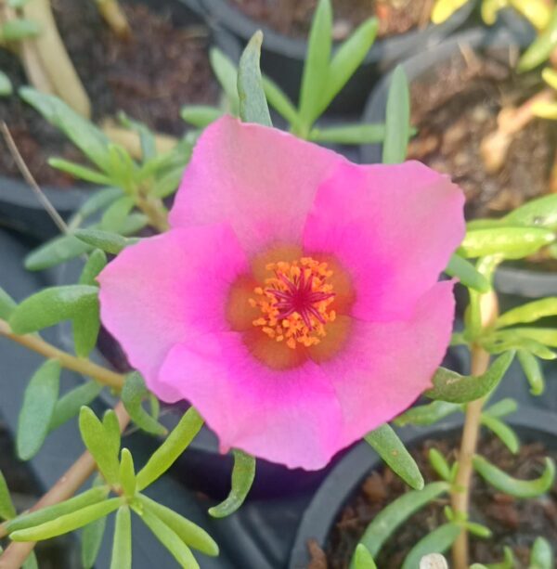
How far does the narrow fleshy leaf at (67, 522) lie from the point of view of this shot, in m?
0.175 m
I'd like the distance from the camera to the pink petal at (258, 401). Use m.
0.160 m
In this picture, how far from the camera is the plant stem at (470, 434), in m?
0.209 m
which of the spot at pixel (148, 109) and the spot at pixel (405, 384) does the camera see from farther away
the spot at pixel (148, 109)
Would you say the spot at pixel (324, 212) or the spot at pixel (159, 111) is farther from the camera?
the spot at pixel (159, 111)
